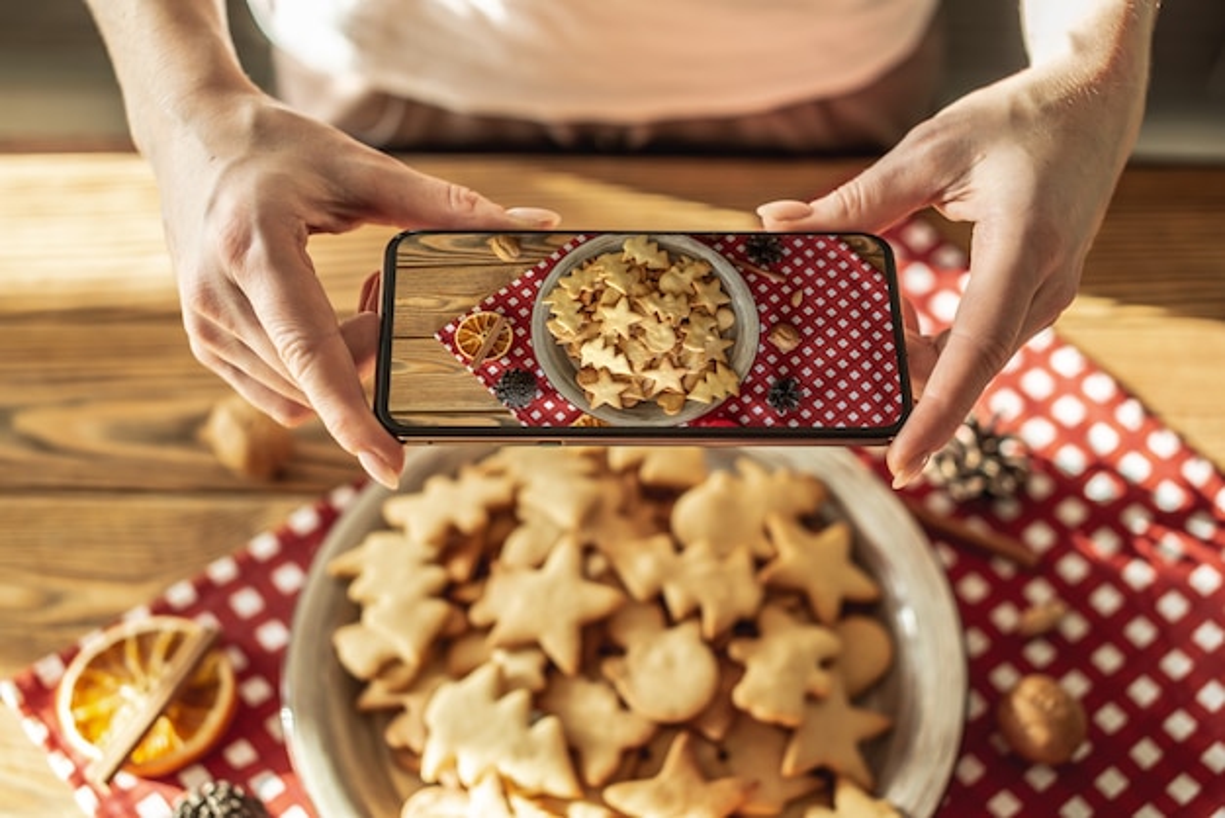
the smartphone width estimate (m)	0.062
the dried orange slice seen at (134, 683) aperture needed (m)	0.065
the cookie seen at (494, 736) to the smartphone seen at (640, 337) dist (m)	0.168
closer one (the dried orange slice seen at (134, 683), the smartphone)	smartphone
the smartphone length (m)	0.155
